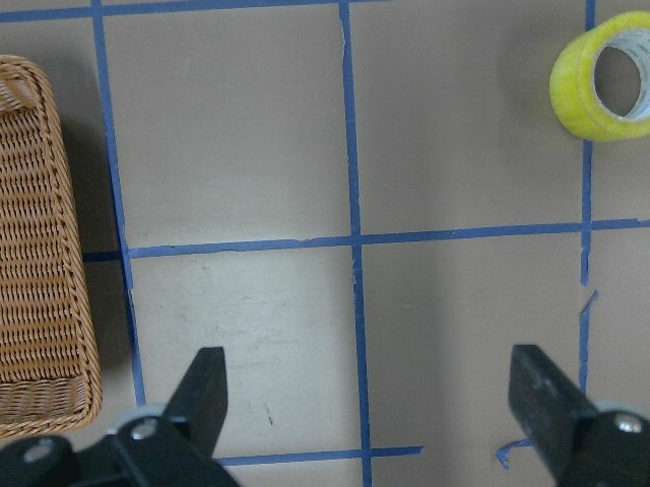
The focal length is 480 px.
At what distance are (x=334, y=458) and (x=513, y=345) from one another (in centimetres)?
23.0

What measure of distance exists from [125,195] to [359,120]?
0.25 metres

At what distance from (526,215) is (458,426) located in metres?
0.24

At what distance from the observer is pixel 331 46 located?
465 mm

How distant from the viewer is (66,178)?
0.41 metres

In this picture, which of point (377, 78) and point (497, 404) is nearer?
point (377, 78)

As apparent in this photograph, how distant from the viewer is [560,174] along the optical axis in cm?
48.7

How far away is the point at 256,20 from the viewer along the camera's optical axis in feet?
1.51

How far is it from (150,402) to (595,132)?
52.4 centimetres

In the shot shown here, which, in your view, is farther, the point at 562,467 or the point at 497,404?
the point at 497,404

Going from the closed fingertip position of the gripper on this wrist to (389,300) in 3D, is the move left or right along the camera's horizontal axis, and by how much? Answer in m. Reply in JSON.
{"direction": "right", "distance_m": 0.047}

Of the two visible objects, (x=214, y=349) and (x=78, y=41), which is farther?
(x=78, y=41)

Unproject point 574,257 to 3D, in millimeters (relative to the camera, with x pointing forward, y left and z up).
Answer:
(498, -253, -16)

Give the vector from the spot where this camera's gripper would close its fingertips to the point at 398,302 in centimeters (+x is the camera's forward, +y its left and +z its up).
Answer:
(34.1, -5.7, -2.5)

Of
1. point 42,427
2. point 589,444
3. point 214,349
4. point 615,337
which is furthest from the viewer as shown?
point 615,337

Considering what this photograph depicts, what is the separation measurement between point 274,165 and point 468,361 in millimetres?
291

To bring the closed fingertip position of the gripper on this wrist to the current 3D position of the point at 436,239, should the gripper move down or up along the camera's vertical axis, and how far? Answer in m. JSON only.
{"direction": "up", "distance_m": 0.041}

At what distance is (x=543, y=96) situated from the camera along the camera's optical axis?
0.48 meters

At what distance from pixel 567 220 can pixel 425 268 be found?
0.15m

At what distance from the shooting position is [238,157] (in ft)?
1.56

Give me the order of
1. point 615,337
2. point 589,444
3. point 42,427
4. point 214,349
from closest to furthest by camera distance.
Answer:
point 589,444
point 214,349
point 42,427
point 615,337

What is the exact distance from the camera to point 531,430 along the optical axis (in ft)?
0.42

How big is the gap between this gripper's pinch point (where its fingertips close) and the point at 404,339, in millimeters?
358

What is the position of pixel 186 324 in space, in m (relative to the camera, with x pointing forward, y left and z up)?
(0.498, 0.154, -0.086)

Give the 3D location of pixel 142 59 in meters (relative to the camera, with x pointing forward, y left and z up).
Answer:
(0.462, 0.186, 0.178)

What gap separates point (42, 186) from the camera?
461 mm

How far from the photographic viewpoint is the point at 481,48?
1.538 feet
